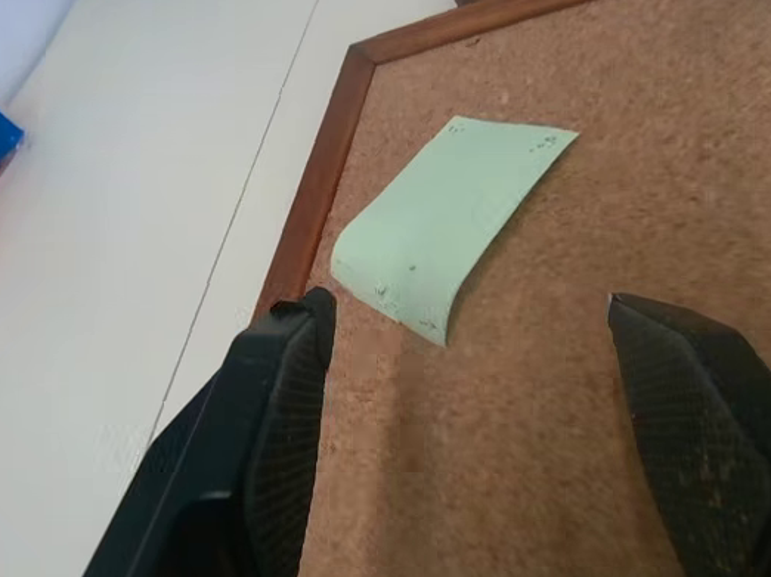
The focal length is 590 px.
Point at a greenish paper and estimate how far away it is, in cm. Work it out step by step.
Pixel: (405, 256)
Endpoints: (379, 310), (497, 123)
Size in the image = √((497 - 379)² + (310 - 123)²) = 221 px
True size ≈ 7.0 cm
Depth = focal length × true size / size in the image = 590 × 7.0 / 221 = 18.7 cm
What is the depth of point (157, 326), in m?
0.24
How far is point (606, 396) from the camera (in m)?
0.12
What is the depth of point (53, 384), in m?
0.26
